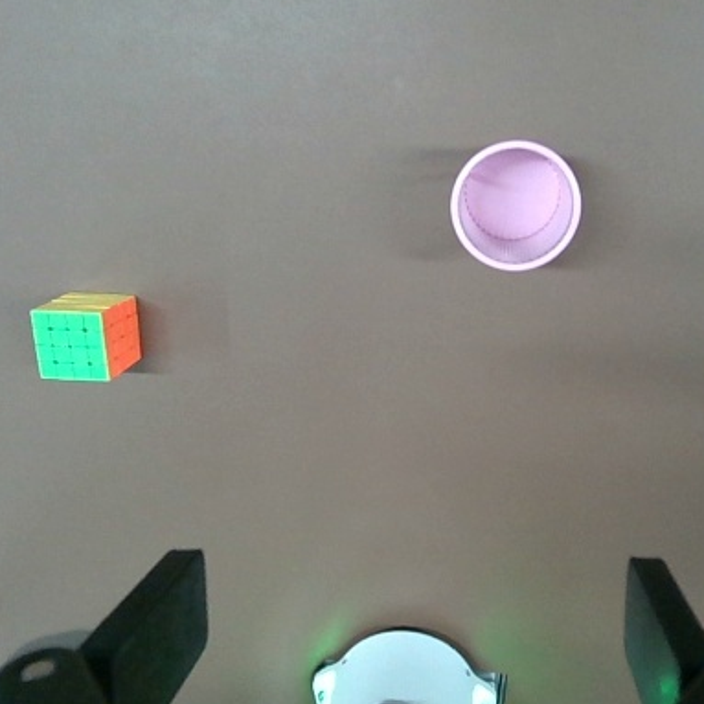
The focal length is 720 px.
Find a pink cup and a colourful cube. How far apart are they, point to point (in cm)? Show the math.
Pink cup: at (515, 195), depth ≈ 57.7 cm
Colourful cube: at (85, 333), depth ≈ 57.4 cm
Difference in the image plane ≈ 36.6 cm
Depth difference = 57.7 - 57.4 = 0.3 cm
Straight-line distance = √(difference in the image plane² + depth difference²) = √(36.6² + 0.3²) = 36.6 cm
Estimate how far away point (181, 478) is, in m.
0.674
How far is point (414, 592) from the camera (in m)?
0.699
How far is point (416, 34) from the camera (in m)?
0.554
